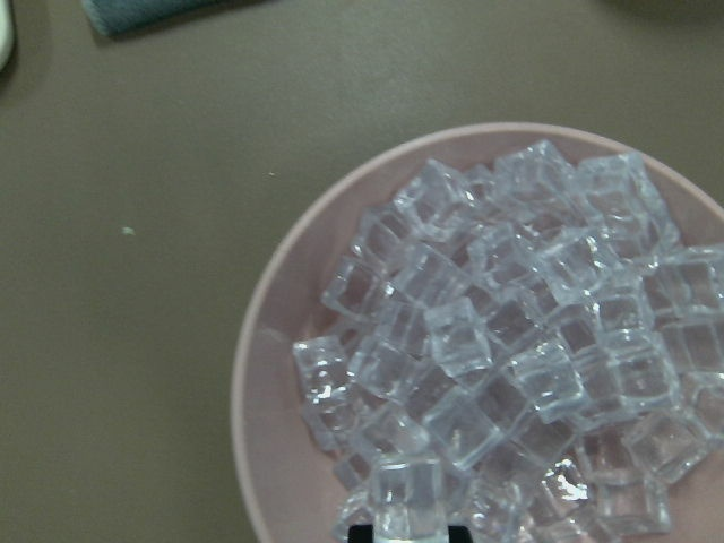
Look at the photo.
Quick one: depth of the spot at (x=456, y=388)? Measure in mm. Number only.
216
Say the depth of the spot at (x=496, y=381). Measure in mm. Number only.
215
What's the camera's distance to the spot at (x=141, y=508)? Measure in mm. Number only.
263
